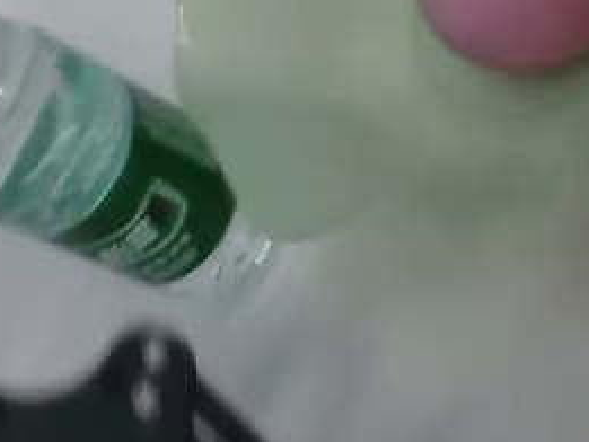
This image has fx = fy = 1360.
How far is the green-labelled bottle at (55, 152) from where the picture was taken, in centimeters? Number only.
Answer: 39.0
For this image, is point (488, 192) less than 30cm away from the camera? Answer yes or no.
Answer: No
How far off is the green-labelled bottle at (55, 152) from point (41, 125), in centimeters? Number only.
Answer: 0.9
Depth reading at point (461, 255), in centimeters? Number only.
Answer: 42.1
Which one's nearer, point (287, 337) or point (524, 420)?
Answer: point (524, 420)
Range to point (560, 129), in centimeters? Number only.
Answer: 40.8
